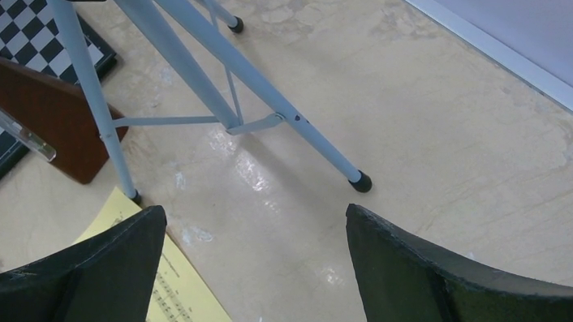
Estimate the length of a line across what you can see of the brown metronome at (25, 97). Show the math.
True span ≈ 7.1 cm
Edge pixels: (3, 128), (44, 74)
Span in the image = √((44 − 3)² + (128 − 74)²) = 68 px
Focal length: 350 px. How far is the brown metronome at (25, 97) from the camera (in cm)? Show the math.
Distance from the camera = focal length × true span ÷ span in the image = 350 × 7.1 ÷ 68 = 36.5 cm
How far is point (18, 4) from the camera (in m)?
0.604
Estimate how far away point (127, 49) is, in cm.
53.3
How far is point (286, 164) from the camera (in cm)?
41.4
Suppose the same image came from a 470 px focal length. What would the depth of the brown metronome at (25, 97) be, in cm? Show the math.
Distance from the camera = focal length × true span ÷ span in the image = 470 × 7.1 ÷ 68 = 49.1 cm
